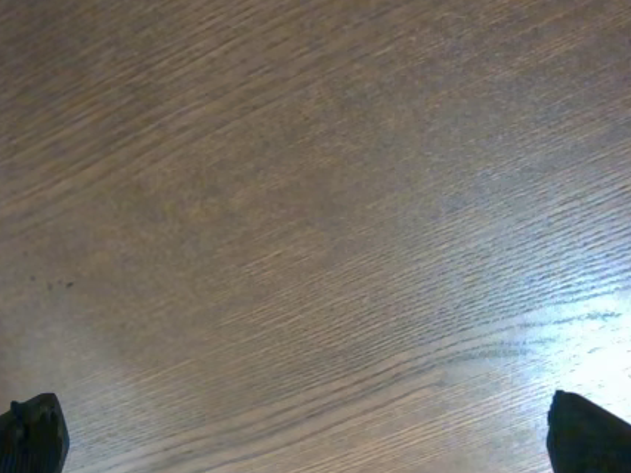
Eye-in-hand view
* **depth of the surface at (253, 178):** 23.3 cm
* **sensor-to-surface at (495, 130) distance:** 22.8 cm
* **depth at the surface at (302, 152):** 23.0 cm
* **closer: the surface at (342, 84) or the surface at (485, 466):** The surface at (342, 84)
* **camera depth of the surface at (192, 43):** 21.9 cm
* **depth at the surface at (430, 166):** 23.2 cm
